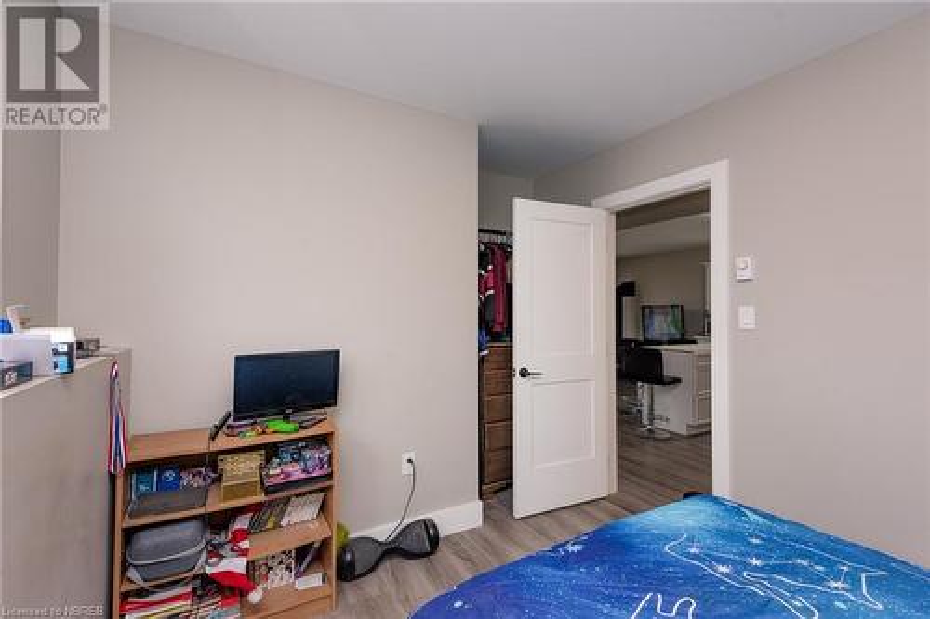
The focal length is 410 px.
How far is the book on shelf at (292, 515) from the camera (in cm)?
179.1
